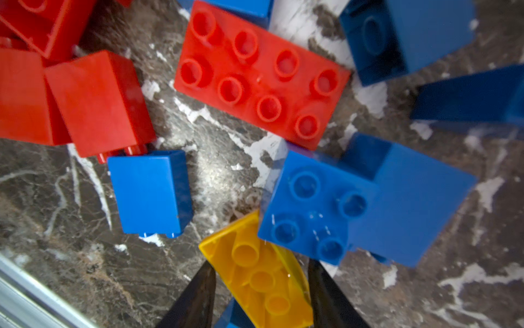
> From the camera's viewpoint, is the blue lego at [150, 180] to the left of the gripper?
[A] Yes
[B] No
[A] Yes
> The blue lego at [150, 180] is where the blue brick at [255, 10] has to end up. Which way does it move, left or right?
[A] right
[B] left
[B] left
> Will moving the gripper forward by 4 cm undershoot the blue brick at [255, 10] at the fingertips?
[A] Yes
[B] No
[B] No
